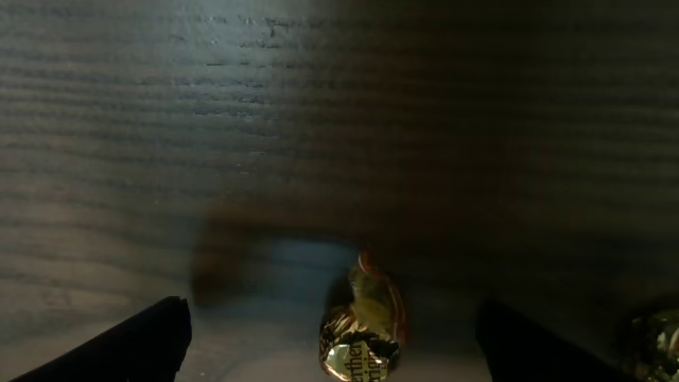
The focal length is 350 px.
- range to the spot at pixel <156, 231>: 92 millimetres
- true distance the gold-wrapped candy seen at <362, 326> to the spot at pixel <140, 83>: 76 millimetres
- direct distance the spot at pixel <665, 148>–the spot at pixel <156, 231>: 121 millimetres
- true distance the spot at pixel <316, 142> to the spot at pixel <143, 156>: 42 millimetres
